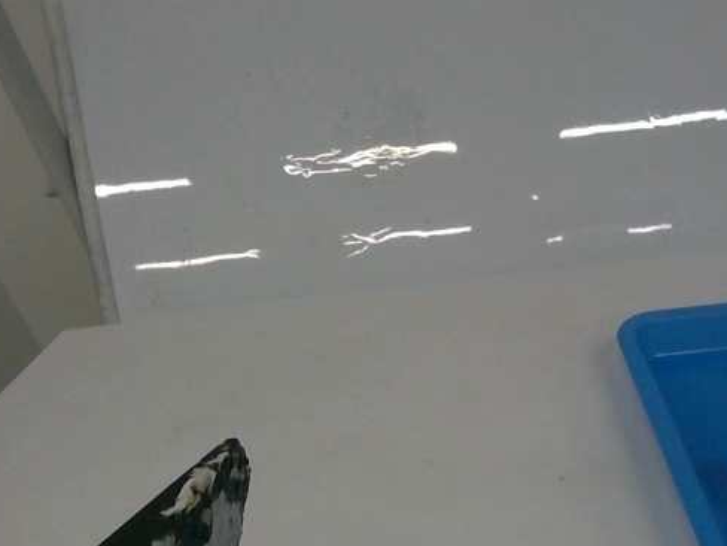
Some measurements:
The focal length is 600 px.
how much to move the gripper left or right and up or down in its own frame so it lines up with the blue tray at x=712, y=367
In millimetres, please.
202 mm to the right and 196 mm down
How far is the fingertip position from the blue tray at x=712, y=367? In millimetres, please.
414 mm
